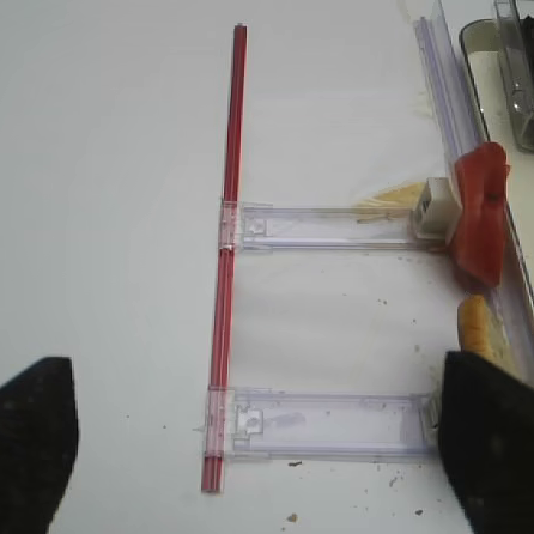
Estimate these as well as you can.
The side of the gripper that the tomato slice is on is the right.
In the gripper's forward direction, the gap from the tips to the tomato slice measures 9.0 inches.
